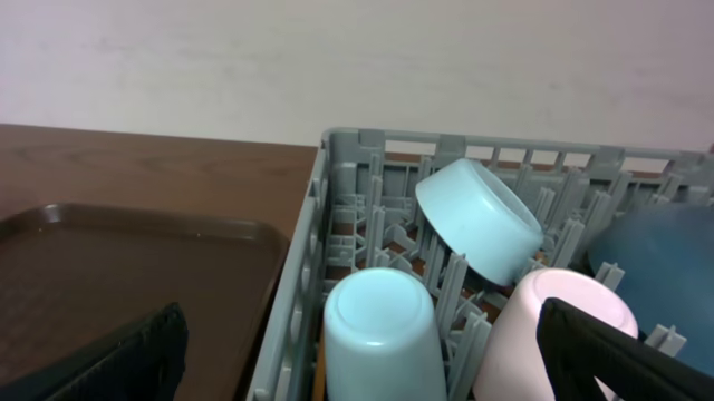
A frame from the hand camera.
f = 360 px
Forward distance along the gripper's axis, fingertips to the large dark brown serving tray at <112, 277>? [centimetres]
19.4
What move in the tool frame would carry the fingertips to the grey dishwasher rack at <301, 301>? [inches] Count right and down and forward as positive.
[-1.3, 3.1, 4.1]
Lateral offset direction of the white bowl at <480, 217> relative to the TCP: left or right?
right
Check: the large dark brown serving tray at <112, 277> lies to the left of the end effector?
Yes
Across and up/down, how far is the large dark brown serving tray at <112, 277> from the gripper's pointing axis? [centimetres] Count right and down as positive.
[-22.1, 13.0]
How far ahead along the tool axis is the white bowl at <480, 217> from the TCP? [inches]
6.7
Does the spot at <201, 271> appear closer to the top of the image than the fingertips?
Yes
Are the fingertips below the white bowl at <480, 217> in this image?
Yes
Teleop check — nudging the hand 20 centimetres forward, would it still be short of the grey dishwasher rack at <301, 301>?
No
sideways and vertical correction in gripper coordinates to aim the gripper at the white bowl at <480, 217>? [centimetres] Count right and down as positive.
[9.5, 5.5]
